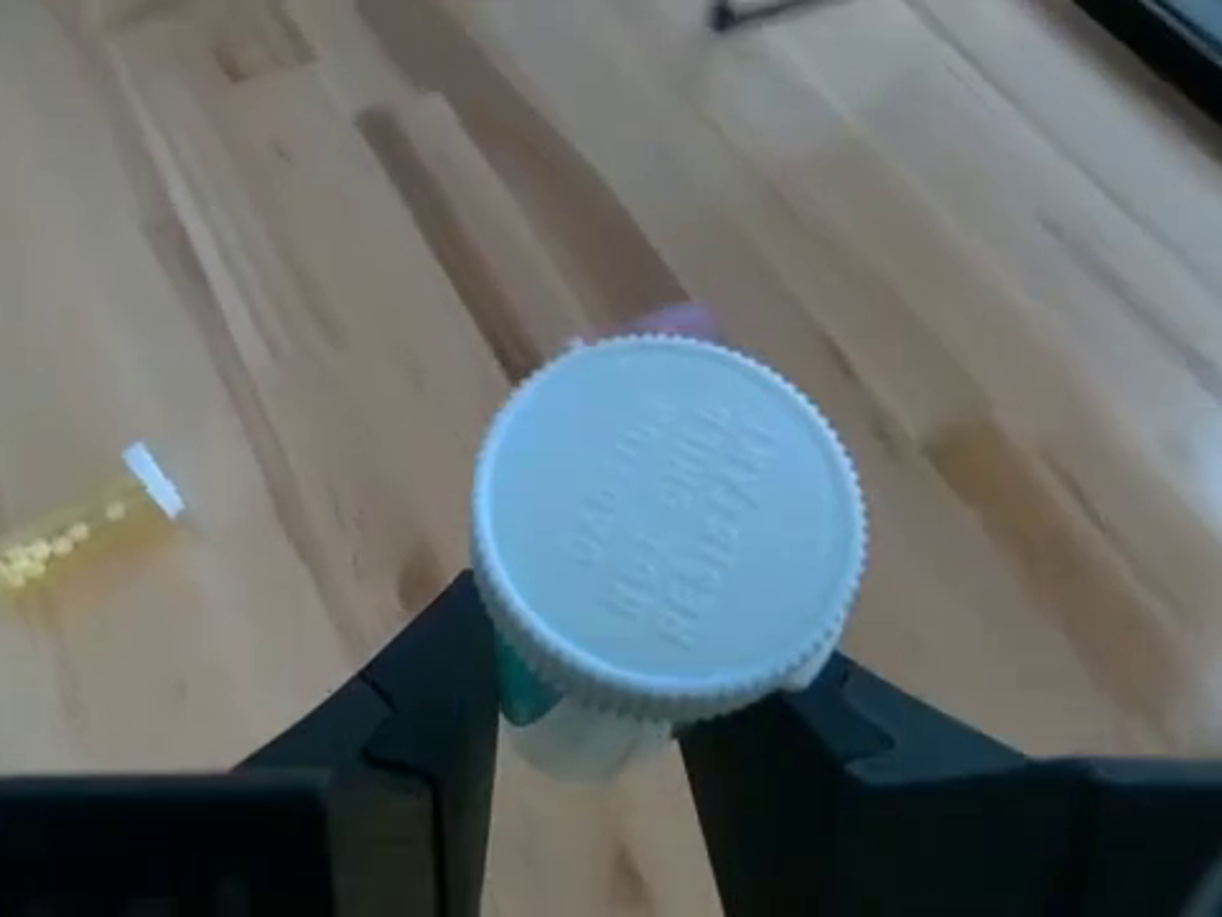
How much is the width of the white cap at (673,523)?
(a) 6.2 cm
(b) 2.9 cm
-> (b)
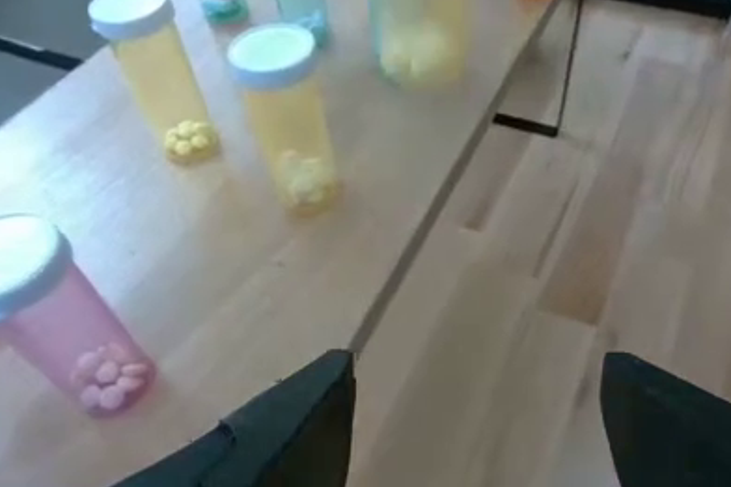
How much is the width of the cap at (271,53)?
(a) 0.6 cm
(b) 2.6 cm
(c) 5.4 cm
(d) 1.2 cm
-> (b)
